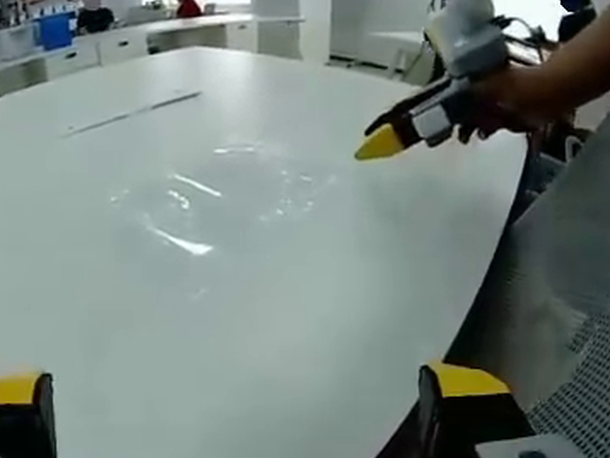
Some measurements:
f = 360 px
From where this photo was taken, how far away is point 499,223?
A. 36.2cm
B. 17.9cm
A.
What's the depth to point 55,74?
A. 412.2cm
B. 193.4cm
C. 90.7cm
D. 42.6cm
B.
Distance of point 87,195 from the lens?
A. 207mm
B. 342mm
B.
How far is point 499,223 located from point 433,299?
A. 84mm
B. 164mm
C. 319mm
B.
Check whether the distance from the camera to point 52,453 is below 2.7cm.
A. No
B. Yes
A.
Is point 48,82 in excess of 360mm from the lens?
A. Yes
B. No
A.
